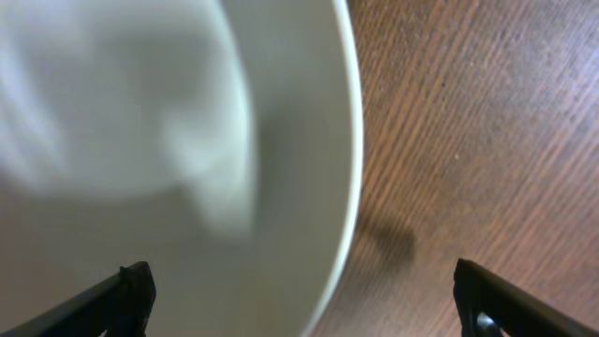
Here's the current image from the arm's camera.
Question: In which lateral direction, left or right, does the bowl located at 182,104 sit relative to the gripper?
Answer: Left

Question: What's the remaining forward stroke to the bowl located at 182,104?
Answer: 46 mm

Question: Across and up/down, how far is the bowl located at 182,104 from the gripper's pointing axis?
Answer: Left by 45 mm, up by 44 mm

